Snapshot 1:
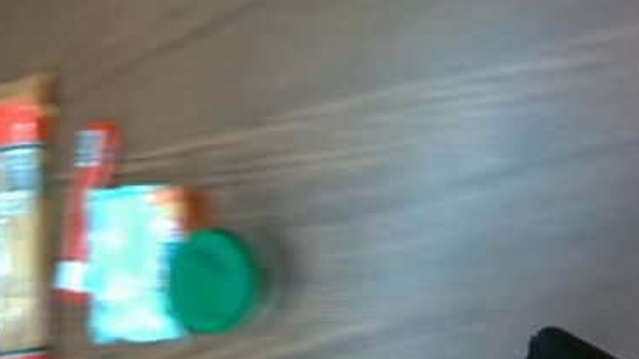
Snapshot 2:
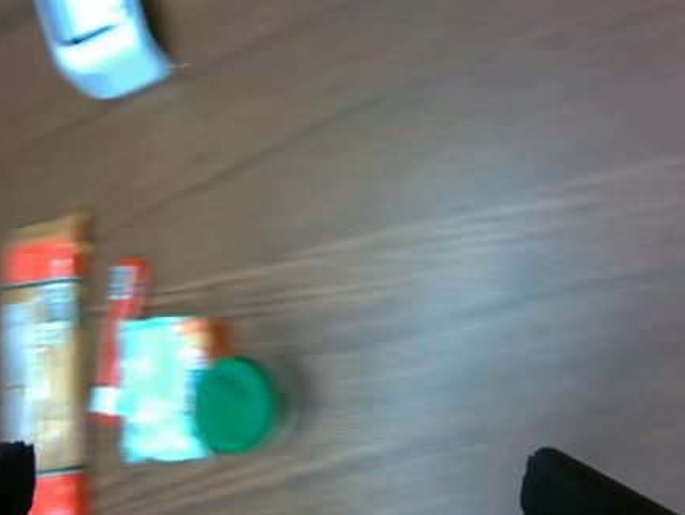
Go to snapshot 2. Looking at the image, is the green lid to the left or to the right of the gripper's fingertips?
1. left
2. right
1
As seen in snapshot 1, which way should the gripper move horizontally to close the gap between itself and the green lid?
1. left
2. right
1
